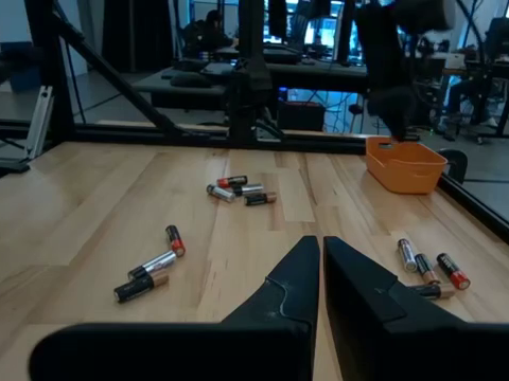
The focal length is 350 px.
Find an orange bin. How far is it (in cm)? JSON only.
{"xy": [405, 167], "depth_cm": 55.4}
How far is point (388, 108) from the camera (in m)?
0.473
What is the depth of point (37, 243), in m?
0.375
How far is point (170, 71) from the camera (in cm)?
123.9
